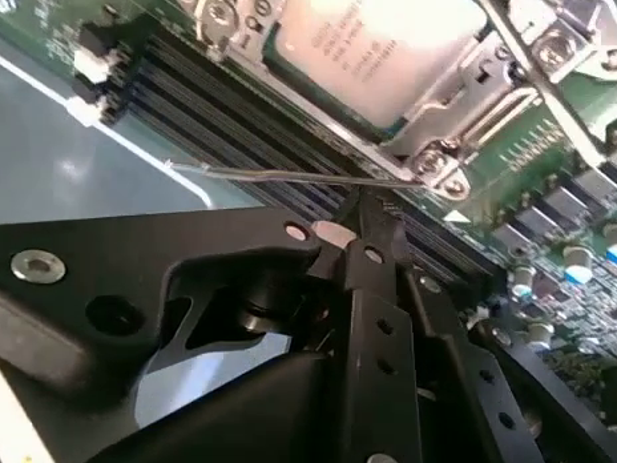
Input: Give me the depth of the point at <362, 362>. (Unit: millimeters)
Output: 79 millimeters
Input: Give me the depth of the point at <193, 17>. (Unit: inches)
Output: 5.9 inches
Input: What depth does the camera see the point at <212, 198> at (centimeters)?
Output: 19.3 centimeters
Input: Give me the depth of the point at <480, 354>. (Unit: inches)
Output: 3.8 inches
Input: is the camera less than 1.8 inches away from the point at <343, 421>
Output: no
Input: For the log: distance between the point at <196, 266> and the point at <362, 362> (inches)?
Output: 1.3 inches
